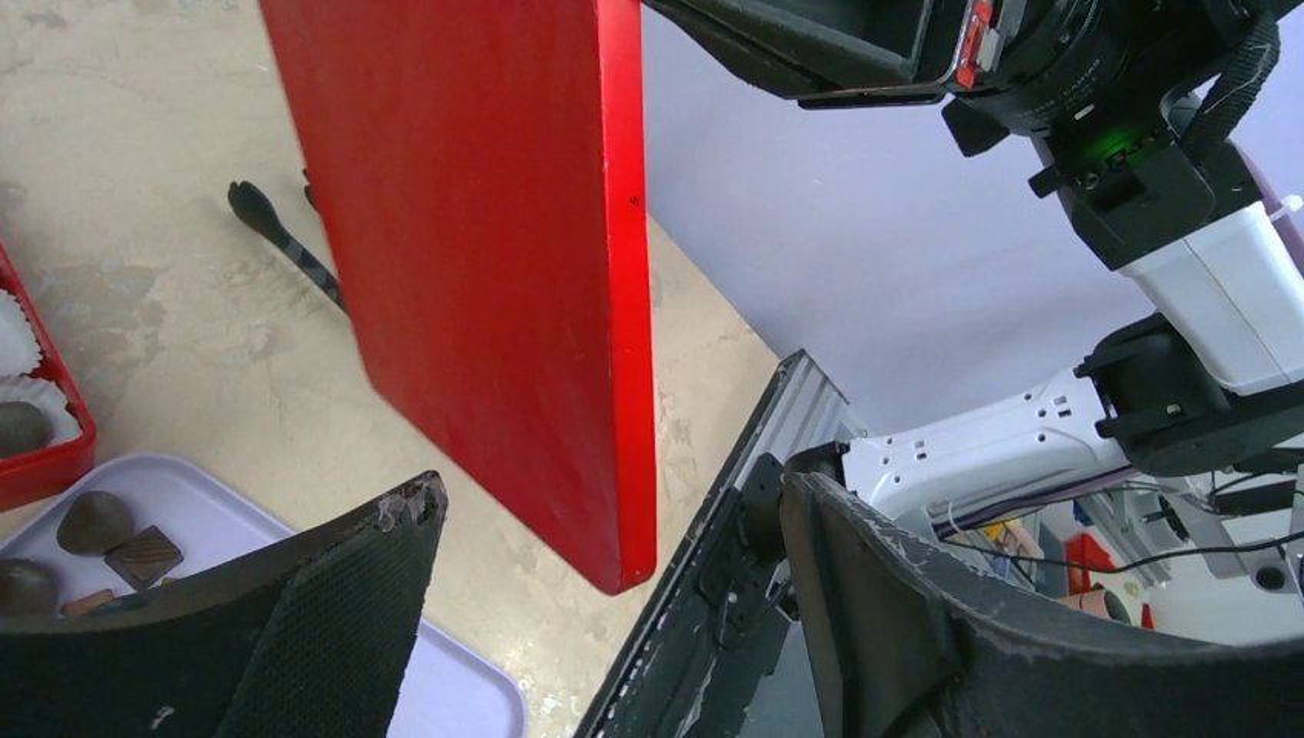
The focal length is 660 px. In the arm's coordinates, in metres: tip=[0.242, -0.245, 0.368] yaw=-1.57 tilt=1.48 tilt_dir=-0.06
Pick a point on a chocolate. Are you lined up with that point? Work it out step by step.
Chocolate: pixel (97, 526)
Going straight down, the gripper lands at: (295, 710)
Offset right in the image ≈ -0.126 m
Offset up in the image ≈ 0.074 m
Image right, in the arm's axes = (cos(yaw), sin(yaw)) = (cos(-1.57), sin(-1.57)) = (0.001, -1.000)
Image up, in the arm's axes = (-sin(yaw), cos(yaw)) = (1.000, 0.001)
Move = offset right · image right + offset up · image up = -0.126 · (0.001, -1.000) + 0.074 · (1.000, 0.001) = (0.074, 0.126) m
Goal = tip + move = (0.242, -0.245) + (0.074, 0.126) = (0.316, -0.119) m
Distance to move = √(0.074² + 0.126²) = 0.146 m
Lined up (within 0.02 m)? 0.146 ≥ 0.02, so no
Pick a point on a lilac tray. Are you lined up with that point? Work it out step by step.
Lilac tray: pixel (459, 698)
Going straight down, the gripper lands at: (295, 710)
Offset right in the image ≈ 0.098 m
Offset up in the image ≈ 0.017 m
Image right, in the arm's axes = (cos(yaw), sin(yaw)) = (cos(-1.57), sin(-1.57)) = (0.001, -1.000)
Image up, in the arm's axes = (-sin(yaw), cos(yaw)) = (1.000, 0.001)
Move = offset right · image right + offset up · image up = 0.098 · (0.001, -1.000) + 0.017 · (1.000, 0.001) = (0.017, -0.098) m
Goal = tip + move = (0.242, -0.245) + (0.017, -0.098) = (0.259, -0.343) m
Distance to move = √(0.017² + (-0.098)²) = 0.099 m
Lined up (within 0.02 m)? 0.099 ≥ 0.02, so no
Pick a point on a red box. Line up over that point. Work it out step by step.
Red box: pixel (39, 472)
Going straight down, the gripper lands at: (295, 710)
Offset right in the image ≈ -0.155 m
Offset up in the image ≈ 0.087 m
Image right, in the arm's axes = (cos(yaw), sin(yaw)) = (cos(-1.57), sin(-1.57)) = (0.001, -1.000)
Image up, in the arm's axes = (-sin(yaw), cos(yaw)) = (1.000, 0.001)
Move = offset right · image right + offset up · image up = -0.155 · (0.001, -1.000) + 0.087 · (1.000, 0.001) = (0.087, 0.155) m
Goal = tip + move = (0.242, -0.245) + (0.087, 0.155) = (0.329, -0.090) m
Distance to move = √(0.087² + 0.155²) = 0.178 m
Already lined up (within 0.02 m)? 0.178 ≥ 0.02, so no
